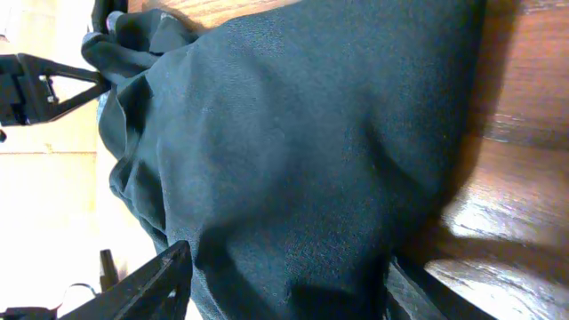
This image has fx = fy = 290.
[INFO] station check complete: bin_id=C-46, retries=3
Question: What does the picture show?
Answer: A crumpled dark grey-blue cloth lies on a brown wooden surface, with black gripper parts at the edges of the view.

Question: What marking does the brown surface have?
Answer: Wood grain streaks

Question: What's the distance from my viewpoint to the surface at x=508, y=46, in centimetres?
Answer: about 6.6 cm

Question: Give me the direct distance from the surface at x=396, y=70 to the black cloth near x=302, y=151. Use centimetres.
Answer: about 3.7 cm

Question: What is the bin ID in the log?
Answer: The bin ID is C-46.

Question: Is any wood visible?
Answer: Yes, there is a wooden surface in view.

